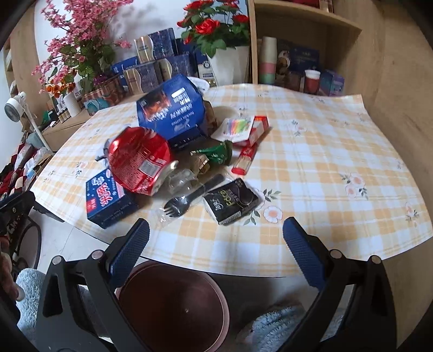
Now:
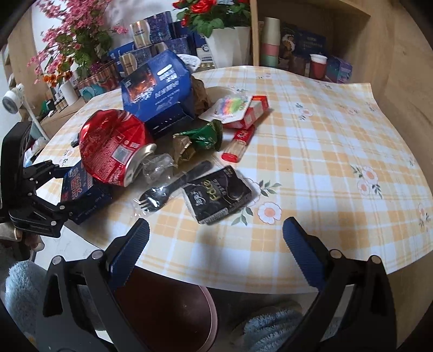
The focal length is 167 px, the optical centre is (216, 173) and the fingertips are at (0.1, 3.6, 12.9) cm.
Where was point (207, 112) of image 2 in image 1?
[217, 131]
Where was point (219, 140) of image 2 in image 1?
[229, 157]
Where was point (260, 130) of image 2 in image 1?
[261, 147]
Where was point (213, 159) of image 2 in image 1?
[224, 172]
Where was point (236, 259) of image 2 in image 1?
[249, 251]
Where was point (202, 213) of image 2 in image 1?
[221, 215]
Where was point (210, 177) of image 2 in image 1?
[225, 187]
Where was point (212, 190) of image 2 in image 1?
[227, 198]
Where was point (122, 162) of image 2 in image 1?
[150, 175]
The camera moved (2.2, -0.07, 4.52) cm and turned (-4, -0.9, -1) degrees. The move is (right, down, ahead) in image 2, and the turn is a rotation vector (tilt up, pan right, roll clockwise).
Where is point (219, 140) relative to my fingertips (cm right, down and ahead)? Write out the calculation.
Same point in image 1: (229, 157)
Lens distortion: small
Without the rotation = (229, 157) rotated by (4, 0.9, 1) degrees = (232, 145)
Shift in x = 232 - 219 = 13 px
Pixels from centre = 232 - 216 = 16 px
Depth = (focal length × move right - pixels from centre × move ahead) / shift = (167 × 2.2 - 16 × 4.52) / 13 = (367.4 - 72.32) / 13 = 295.08 / 13 = 22.7 cm
Right of the camera = (x - centre x) × depth / focal length = (219 - 216) × 22.7 / 167 = 0.4 cm
Down from the camera = (y - centre y) × depth / focal length = (140 - 173) × 22.7 / 167 = -4.5 cm
From the fingertips = (right, down, depth) - fingertips = (0.4, -4.5, 22.7) - (0.1, 3.6, 12.9) = (0.3, -8.1, 9.8) cm
Between the fingers? no
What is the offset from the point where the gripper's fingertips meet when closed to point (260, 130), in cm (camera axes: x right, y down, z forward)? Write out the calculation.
Same point in image 1: (261, 147)
Lens distortion: small
Without the rotation = (261, 147) rotated by (4, 0.9, 1) degrees = (265, 136)
Shift in y = 136 - 130 = 6 px, too small to triangulate
Estimated depth ≈ 26.1 cm
Right of the camera ≈ 7.1 cm
Down from the camera ≈ -7.0 cm
From the fingertips = (right, down, depth) - fingertips = (7.1, -7.0, 26.1) - (0.1, 3.6, 12.9) = (7.0, -10.6, 13.2) cm
Between the fingers? no
